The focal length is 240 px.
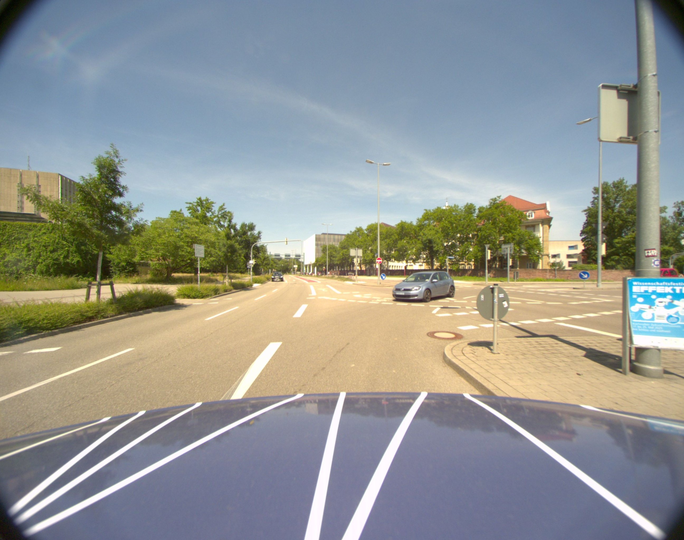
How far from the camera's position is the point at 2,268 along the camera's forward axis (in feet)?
71.8

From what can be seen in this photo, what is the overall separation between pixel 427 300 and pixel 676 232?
223ft

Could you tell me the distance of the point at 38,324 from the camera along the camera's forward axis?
20.1 feet

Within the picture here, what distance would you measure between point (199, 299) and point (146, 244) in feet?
50.5

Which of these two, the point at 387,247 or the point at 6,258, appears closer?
the point at 6,258

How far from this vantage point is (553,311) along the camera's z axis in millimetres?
8977

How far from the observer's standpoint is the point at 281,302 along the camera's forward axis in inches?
535

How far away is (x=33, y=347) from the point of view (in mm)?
5799

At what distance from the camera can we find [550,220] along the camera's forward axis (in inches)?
2392

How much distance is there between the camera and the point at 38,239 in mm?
22777

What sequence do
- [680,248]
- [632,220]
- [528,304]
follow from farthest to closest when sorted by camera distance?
[632,220]
[680,248]
[528,304]

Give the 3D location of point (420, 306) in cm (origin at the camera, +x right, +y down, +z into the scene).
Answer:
(352, 155, 1095)

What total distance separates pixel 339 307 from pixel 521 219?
195ft

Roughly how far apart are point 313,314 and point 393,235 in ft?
210

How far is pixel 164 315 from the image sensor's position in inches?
389

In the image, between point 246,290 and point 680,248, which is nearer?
point 246,290

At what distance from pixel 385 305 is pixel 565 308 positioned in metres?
7.09

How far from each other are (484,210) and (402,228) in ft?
66.9

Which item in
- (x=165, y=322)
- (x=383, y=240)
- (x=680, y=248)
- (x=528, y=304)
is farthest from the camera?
(x=383, y=240)

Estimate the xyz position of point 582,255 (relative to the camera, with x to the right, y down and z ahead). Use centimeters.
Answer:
(7781, -576, 7810)

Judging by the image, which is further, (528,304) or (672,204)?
(672,204)

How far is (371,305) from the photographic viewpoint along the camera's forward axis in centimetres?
1132

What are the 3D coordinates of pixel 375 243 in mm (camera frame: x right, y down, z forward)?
(10624, -9673, 78705)
